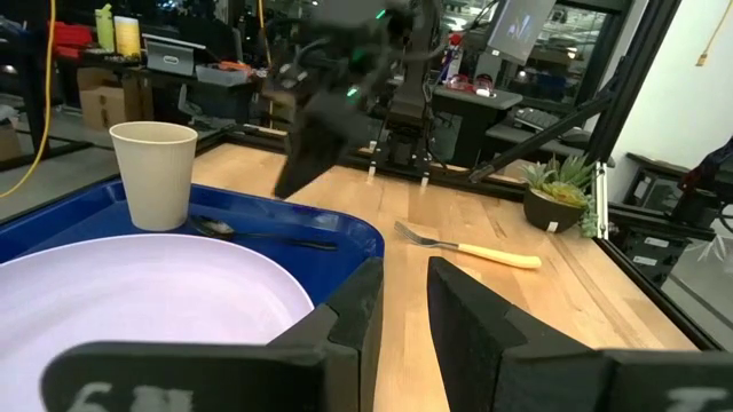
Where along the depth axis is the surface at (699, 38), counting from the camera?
Close to 113.7 inches.
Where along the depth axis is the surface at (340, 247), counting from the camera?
Close to 18.7 inches.
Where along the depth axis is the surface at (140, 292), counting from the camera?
Close to 12.8 inches.
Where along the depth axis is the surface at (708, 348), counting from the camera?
Close to 17.1 inches.
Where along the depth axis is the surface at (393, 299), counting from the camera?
Close to 16.2 inches.
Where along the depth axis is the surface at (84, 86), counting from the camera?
Close to 122.4 inches.
